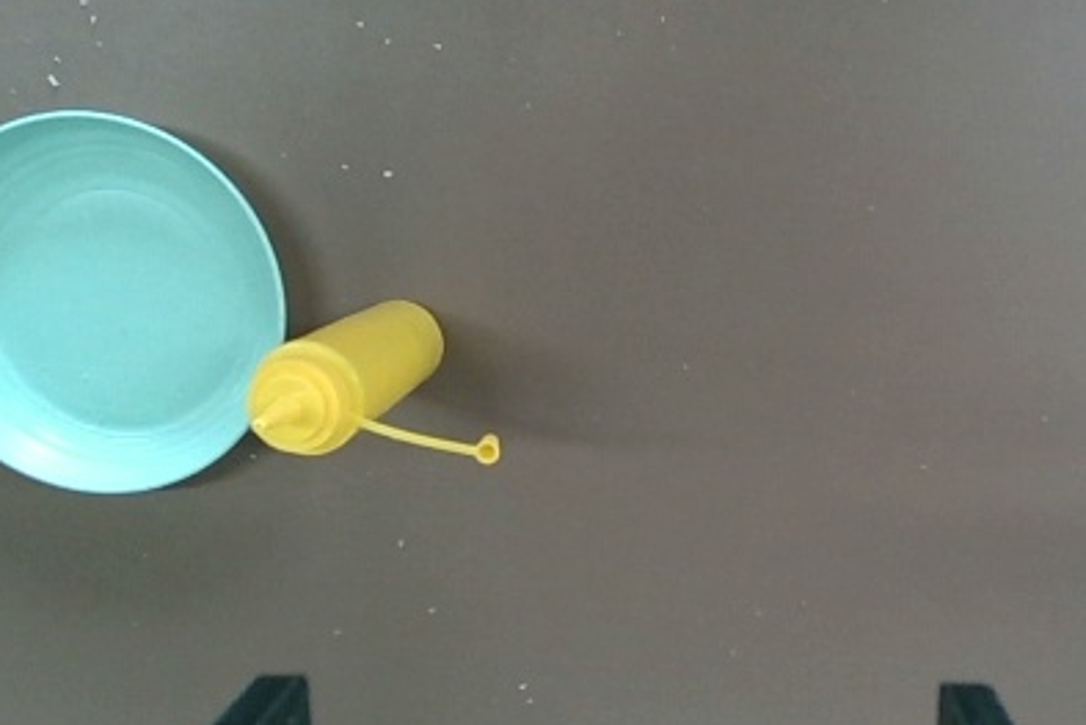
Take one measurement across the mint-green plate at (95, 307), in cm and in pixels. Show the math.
Actual span ≈ 19.5 cm
Edge pixels: (18, 471), (156, 131)
Apparent span = √((156 - 18)² + (471 - 131)²) = 367 px
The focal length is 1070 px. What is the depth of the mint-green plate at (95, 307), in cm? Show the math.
Distance = focal length × actual span / apparent span = 1070 × 19.5 / 367 = 56.9 cm
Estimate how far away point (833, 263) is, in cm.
56.5
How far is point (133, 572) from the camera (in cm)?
59.3
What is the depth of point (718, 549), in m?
0.59
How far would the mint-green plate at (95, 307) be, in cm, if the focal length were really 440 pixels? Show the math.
Distance = focal length × actual span / apparent span = 440 × 19.5 / 367 = 23.4 cm
